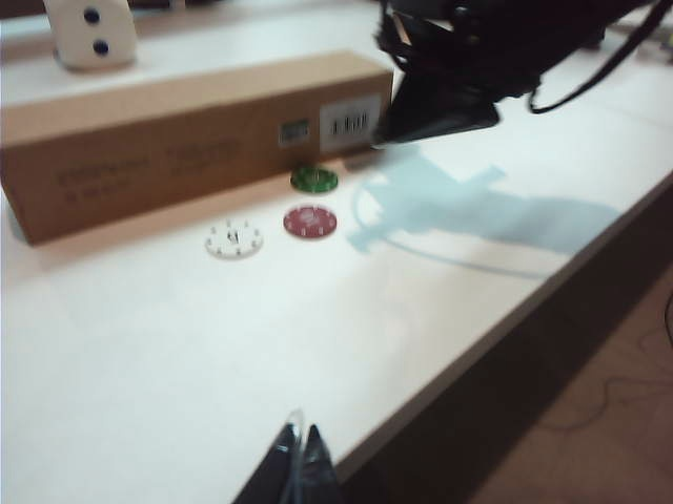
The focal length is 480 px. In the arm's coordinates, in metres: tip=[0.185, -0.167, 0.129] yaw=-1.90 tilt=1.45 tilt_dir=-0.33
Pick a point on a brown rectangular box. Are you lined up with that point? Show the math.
Brown rectangular box: pixel (158, 117)
Going straight down, the gripper lands: below the image
Offset right in the image ≈ -0.115 m
Offset up in the image ≈ 0.246 m
Image right, in the arm's axes = (cos(yaw), sin(yaw)) = (cos(-1.90), sin(-1.90)) = (-0.323, -0.946)
Image up, in the arm's axes = (-sin(yaw), cos(yaw)) = (0.946, -0.323)
Move = offset right × image right + offset up × image up = -0.115 × (-0.323, -0.946) + 0.246 × (0.946, -0.323) = (0.270, 0.029) m
New position = tip + move = (0.185, -0.167) + (0.270, 0.029) = (0.455, -0.138) m
Length of the move = √(0.270² + 0.029²) = 0.272 m
Lined up (within 0.02 m)? 0.272 ≥ 0.02, so no
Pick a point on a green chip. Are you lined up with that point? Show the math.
Green chip: pixel (314, 179)
Going straight down, the gripper lands: below the image
Offset right in the image ≈ -0.019 m
Offset up in the image ≈ 0.291 m
Image right, in the arm's axes = (cos(yaw), sin(yaw)) = (cos(-1.90), sin(-1.90)) = (-0.323, -0.946)
Image up, in the arm's axes = (-sin(yaw), cos(yaw)) = (0.946, -0.323)
Move = offset right × image right + offset up × image up = -0.019 × (-0.323, -0.946) + 0.291 × (0.946, -0.323) = (0.281, -0.076) m
New position = tip + move = (0.185, -0.167) + (0.281, -0.076) = (0.466, -0.243) m
Length of the move = √(0.281² + (-0.076)²) = 0.291 m
Lined up (within 0.02 m)? 0.291 ≥ 0.02, so no
